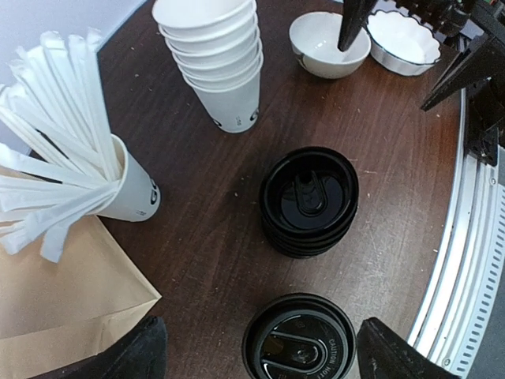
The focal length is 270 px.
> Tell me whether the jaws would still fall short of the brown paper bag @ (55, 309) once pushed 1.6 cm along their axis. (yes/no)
yes
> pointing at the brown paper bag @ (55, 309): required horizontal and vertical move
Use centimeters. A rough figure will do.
15 left, 5 down
